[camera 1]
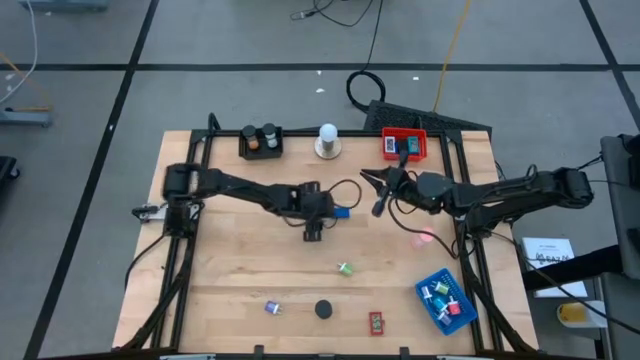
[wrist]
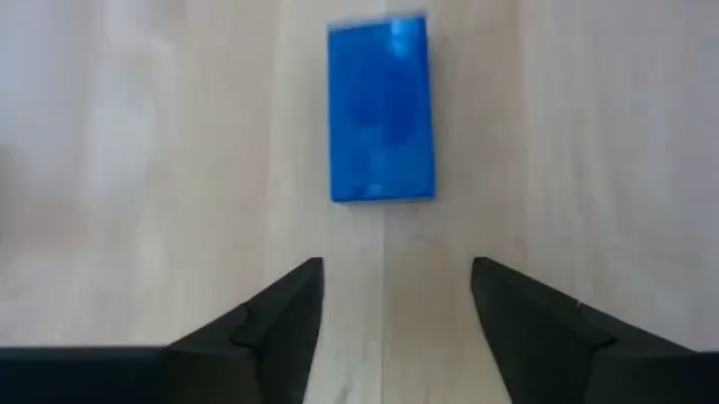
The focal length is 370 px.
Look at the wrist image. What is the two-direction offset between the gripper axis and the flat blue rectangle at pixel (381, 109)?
Left: 0.4 cm / up: 4.5 cm
